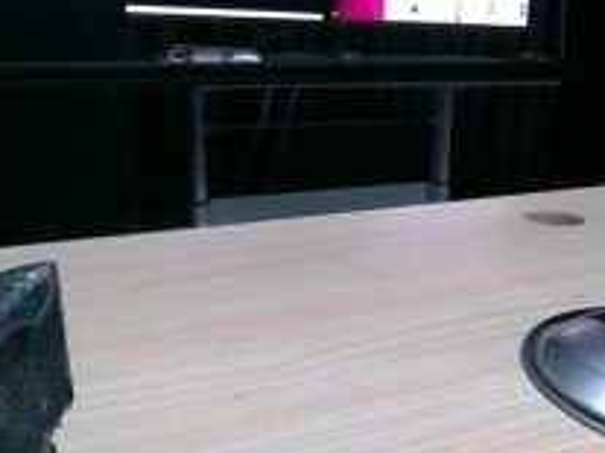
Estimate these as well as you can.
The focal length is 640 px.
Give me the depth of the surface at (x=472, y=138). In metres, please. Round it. 1.56 m
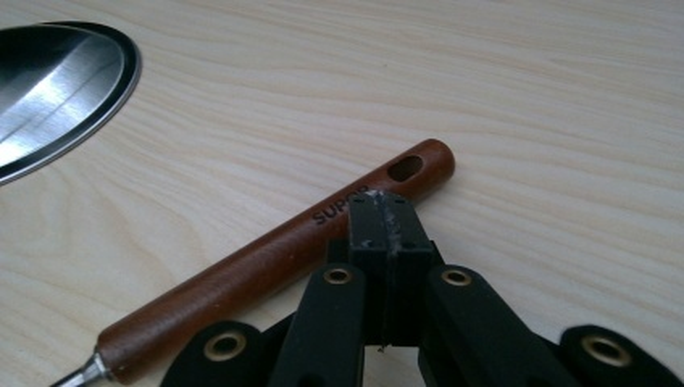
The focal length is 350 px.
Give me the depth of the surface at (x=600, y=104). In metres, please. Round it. 0.16 m
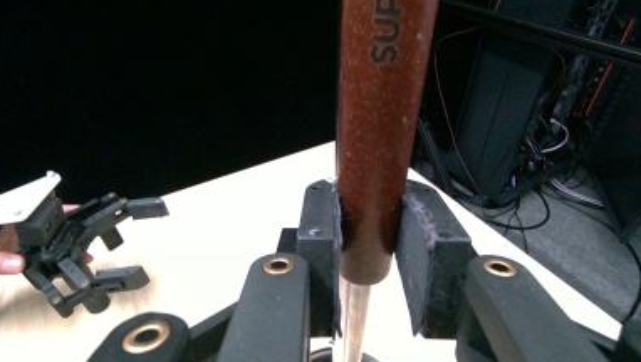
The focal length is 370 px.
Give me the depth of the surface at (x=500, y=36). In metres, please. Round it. 1.19 m
